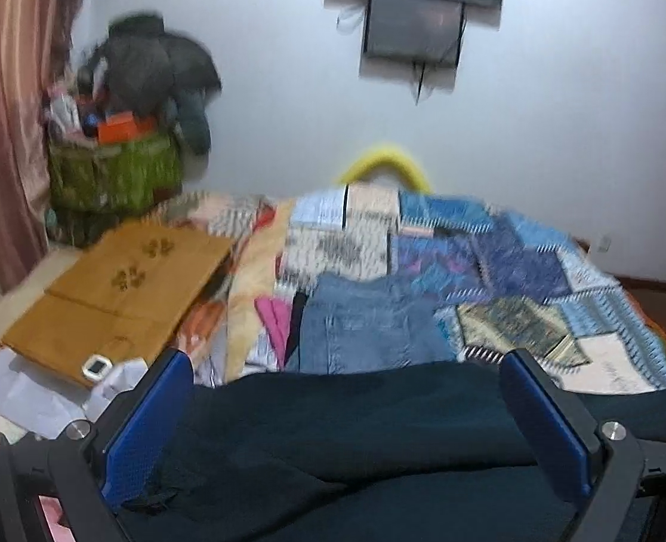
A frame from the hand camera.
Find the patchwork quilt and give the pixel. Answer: x=499, y=269
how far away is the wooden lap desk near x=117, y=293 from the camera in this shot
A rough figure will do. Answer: 0.63m.
